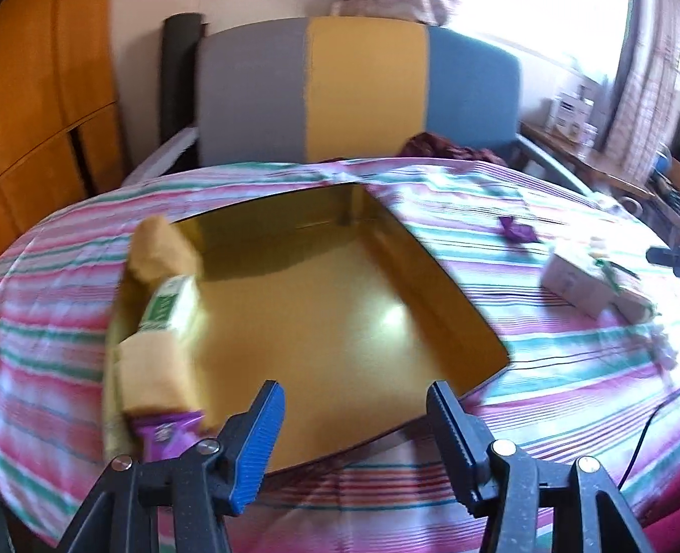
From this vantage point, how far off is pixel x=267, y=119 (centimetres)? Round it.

around 89 centimetres

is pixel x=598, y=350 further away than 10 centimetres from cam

yes

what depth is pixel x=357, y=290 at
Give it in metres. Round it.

around 0.30 metres

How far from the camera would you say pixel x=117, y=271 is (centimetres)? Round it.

around 33 centimetres

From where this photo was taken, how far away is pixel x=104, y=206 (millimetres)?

around 467 millimetres

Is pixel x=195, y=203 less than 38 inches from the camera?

yes

